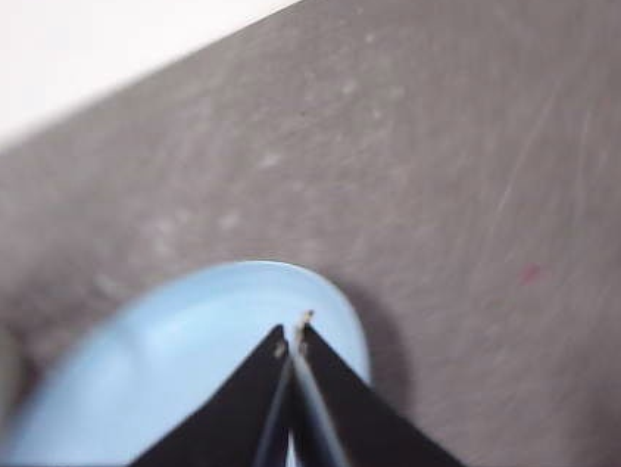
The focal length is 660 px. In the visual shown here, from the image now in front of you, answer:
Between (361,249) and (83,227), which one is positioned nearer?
(361,249)

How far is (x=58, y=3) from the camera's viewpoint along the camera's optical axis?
2.536 feet

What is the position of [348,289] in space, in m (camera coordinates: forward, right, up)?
(0.338, 0.019, -0.028)

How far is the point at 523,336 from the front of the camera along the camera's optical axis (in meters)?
0.267

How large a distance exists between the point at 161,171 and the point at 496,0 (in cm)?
30.3

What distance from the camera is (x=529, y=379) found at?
9.92 inches

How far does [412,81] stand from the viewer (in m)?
0.469

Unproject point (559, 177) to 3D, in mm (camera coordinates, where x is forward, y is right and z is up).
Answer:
(323, 120, 27)

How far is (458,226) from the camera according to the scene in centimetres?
33.3

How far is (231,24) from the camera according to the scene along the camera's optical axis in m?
0.777

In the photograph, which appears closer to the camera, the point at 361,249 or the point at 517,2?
the point at 361,249

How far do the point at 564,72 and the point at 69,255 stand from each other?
38.3 cm

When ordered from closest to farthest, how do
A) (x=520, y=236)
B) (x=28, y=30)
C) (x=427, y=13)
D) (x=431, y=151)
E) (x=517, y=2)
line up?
(x=520, y=236) → (x=431, y=151) → (x=517, y=2) → (x=427, y=13) → (x=28, y=30)

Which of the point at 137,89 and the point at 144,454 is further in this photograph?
the point at 137,89

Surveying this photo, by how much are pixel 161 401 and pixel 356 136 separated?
0.215 metres

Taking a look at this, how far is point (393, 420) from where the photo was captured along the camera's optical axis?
0.092m

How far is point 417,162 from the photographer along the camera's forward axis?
15.38 inches

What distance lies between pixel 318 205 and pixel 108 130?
0.406 meters

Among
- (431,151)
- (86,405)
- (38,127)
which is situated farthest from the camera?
(38,127)

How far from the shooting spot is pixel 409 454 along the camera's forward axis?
0.083m

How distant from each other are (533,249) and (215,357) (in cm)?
16.4

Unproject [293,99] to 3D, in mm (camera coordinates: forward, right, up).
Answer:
(547, -14, 111)

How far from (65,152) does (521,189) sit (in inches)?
22.32
